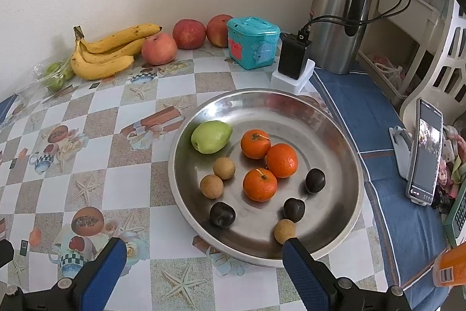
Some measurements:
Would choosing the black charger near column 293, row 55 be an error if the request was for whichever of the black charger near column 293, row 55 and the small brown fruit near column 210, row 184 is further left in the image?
yes
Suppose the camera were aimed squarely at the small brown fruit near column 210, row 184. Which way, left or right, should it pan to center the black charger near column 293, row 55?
right
